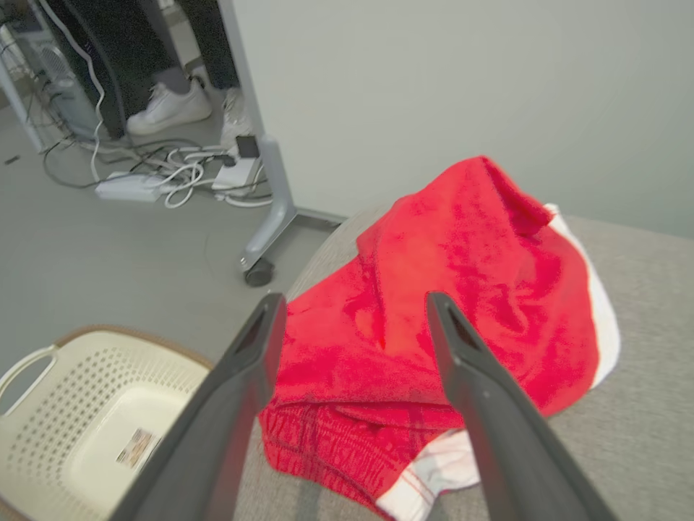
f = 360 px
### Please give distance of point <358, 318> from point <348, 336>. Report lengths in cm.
1.6cm

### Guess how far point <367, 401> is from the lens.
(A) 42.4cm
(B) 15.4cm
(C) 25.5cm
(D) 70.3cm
B

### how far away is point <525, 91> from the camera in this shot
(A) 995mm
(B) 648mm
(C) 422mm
C

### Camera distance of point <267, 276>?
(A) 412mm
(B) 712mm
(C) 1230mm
B

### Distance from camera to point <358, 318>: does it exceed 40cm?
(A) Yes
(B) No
B

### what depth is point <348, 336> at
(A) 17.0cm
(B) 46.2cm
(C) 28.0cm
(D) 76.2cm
A

